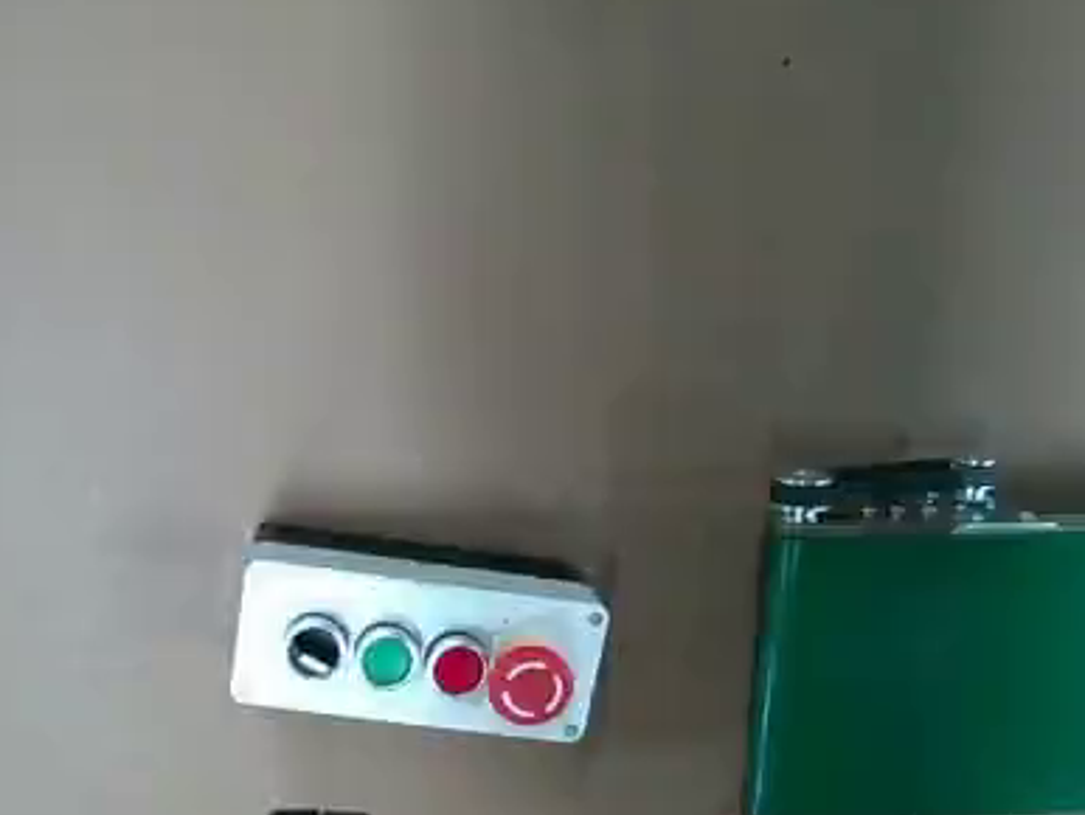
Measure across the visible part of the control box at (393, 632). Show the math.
Actual size ≈ 17.1 cm
Edge pixels: (239, 613), (601, 658)
Apparent size = √((601 - 239)² + (658 - 613)²) = 365 px
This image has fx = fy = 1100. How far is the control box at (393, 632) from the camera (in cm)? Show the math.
Depth = focal length × actual size / apparent size = 1100 × 17.1 / 365 = 51.5 cm
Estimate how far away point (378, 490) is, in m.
0.56
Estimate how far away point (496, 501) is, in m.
0.56
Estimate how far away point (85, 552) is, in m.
0.56
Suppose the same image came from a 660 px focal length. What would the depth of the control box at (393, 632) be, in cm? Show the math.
Depth = focal length × actual size / apparent size = 660 × 17.1 / 365 = 30.9 cm
